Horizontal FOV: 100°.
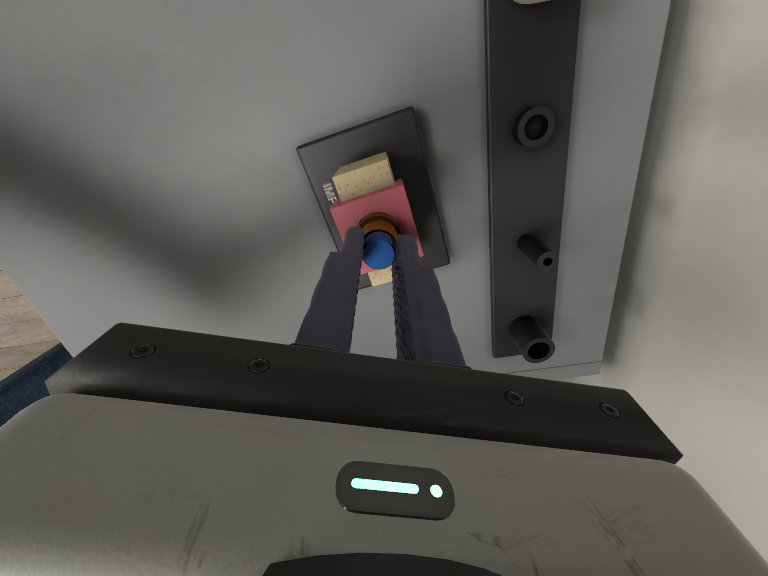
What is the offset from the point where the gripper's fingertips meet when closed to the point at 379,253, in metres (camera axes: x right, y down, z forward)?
(0.000, 0.004, -0.009)

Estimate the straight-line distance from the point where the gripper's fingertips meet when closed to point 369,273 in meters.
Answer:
0.055

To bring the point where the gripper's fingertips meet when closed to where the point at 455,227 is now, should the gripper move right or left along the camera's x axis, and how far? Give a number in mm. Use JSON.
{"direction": "right", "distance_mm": 72}

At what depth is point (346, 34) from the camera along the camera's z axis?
240mm

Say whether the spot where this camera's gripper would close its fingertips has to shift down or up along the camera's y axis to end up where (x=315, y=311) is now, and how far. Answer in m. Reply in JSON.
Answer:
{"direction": "down", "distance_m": 0.033}

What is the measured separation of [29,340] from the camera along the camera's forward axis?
160.5 centimetres

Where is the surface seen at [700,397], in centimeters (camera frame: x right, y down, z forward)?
(27.0, 9.3, 27.7)

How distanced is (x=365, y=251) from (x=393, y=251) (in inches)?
0.67

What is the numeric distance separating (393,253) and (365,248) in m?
0.017

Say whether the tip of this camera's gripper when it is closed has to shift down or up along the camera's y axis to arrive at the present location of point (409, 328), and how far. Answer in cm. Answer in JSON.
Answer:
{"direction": "down", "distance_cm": 4.0}

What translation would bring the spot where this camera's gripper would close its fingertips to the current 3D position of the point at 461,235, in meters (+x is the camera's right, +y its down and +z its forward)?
(0.078, -0.026, 0.108)

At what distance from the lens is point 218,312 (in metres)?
0.354

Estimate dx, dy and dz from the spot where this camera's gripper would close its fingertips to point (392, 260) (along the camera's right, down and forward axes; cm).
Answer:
(0.8, 0.8, -0.7)

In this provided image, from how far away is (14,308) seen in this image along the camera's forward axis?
1.517 m

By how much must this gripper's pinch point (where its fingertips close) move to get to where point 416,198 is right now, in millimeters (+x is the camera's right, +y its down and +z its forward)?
(31, -52, 75)

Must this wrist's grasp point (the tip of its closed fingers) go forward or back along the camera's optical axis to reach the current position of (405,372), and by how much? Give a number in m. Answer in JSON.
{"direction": "back", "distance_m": 0.130}

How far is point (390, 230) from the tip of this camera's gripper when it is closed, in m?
0.015

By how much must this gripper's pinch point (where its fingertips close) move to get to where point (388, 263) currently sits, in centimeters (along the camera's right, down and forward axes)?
(0.6, 1.0, -0.6)

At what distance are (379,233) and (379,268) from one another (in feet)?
0.071

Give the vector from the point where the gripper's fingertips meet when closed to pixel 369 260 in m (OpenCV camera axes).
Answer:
(-0.006, 0.008, -0.007)
